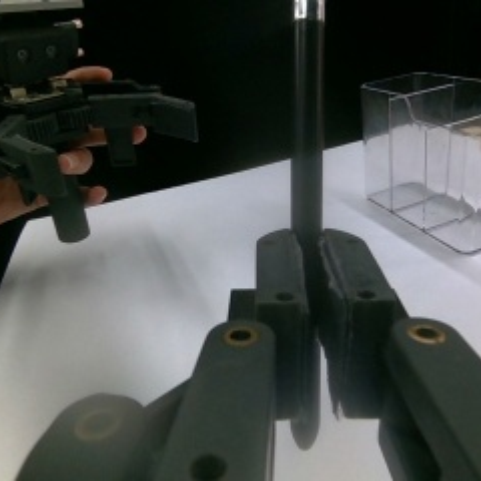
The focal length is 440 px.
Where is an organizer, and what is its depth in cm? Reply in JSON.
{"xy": [453, 127], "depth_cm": 26.4}
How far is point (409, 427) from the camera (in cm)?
6.5
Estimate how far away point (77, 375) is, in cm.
24.8
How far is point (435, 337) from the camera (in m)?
0.067
